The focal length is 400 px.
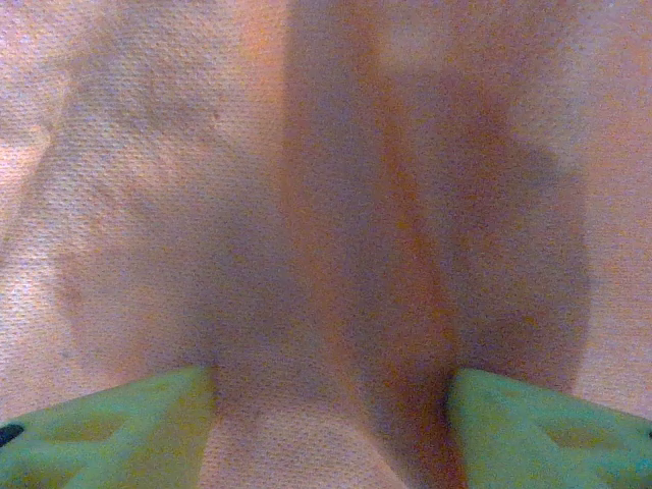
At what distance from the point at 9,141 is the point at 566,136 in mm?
136

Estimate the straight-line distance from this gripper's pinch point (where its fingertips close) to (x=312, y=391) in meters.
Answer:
0.006

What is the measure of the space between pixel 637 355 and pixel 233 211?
0.093 meters

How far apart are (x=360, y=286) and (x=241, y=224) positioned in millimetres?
32

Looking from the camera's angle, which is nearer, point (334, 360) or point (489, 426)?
point (489, 426)

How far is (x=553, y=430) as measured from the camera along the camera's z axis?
0.229 feet

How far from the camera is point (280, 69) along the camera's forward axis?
0.293 feet

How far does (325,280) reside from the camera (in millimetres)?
91

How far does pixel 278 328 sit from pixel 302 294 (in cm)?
1.1

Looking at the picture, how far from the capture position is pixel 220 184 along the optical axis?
0.097 m

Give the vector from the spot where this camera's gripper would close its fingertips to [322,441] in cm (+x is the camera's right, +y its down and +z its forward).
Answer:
(-0.2, 1.4, 0.4)

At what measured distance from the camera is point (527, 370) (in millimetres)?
84

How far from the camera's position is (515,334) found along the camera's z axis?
83mm

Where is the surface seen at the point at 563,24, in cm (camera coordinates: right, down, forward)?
(4.8, -4.4, 7.8)

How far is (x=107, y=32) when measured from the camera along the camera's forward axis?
9.7 centimetres

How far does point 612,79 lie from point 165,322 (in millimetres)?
115

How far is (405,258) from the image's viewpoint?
86mm

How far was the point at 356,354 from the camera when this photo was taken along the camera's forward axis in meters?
0.092

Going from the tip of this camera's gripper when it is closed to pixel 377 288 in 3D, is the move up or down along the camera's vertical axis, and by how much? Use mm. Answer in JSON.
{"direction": "up", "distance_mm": 24}

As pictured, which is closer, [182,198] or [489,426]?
[489,426]

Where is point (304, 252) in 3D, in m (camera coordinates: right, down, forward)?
(-0.005, 0.002, 0.091)

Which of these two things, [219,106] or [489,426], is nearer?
[489,426]

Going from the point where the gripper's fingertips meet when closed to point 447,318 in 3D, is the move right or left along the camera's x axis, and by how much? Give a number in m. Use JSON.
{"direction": "right", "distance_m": 0.025}

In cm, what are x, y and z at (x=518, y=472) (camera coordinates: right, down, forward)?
(3.1, 3.6, 6.3)
